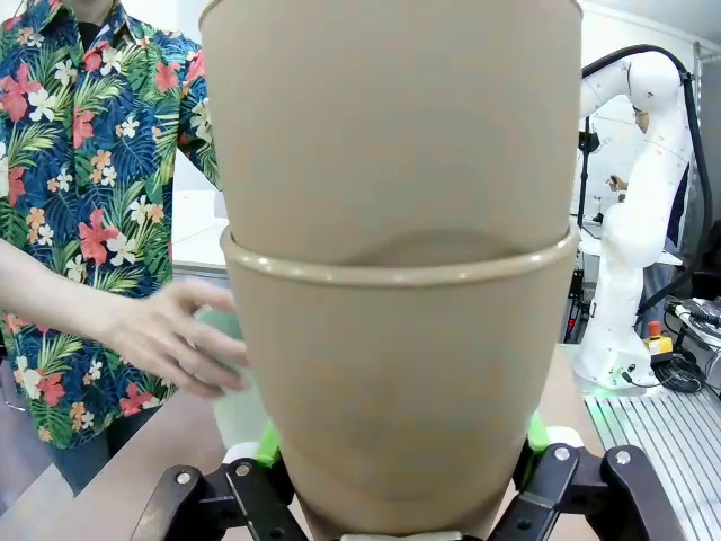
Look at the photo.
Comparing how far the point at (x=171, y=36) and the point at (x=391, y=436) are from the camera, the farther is the point at (x=171, y=36).
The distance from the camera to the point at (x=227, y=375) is 13.0 inches.
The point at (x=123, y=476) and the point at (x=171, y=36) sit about 23.6 inches from each other.
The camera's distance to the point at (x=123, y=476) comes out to 14.7 inches.
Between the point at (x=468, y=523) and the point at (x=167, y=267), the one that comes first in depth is the point at (x=468, y=523).
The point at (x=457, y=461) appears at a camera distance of 3.1 inches.
